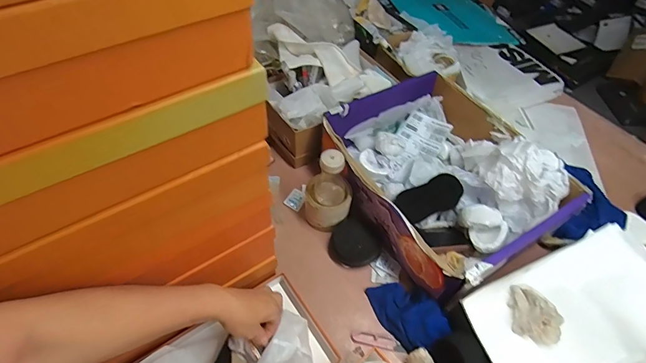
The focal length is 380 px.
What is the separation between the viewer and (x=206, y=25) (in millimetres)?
287

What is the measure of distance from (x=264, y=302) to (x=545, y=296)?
0.459 metres

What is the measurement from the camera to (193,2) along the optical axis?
267 mm

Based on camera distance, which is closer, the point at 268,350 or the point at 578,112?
the point at 268,350

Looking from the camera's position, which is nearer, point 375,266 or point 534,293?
point 534,293

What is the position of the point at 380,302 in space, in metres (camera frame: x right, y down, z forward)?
(0.101, 0.212, 0.668)

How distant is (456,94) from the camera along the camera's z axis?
0.845 m

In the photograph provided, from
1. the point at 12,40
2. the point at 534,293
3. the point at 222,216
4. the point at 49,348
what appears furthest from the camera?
the point at 534,293

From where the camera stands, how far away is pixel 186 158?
362mm

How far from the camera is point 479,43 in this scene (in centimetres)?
114.5

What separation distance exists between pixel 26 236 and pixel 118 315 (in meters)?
0.112

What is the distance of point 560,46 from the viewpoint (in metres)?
2.349

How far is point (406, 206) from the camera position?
27.97 inches

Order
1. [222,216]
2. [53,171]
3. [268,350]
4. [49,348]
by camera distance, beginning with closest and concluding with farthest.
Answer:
[53,171]
[49,348]
[222,216]
[268,350]

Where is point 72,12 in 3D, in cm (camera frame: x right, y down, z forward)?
(-15.1, -10.2, 22.9)

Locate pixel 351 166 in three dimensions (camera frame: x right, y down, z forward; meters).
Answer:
(0.052, -0.026, 0.685)

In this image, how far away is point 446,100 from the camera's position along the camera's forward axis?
862mm

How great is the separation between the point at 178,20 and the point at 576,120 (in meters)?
1.043

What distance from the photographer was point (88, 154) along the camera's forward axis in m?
0.295

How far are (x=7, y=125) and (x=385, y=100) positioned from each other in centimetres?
65.9

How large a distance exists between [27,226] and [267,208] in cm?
26.3

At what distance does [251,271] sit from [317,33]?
2.063 ft
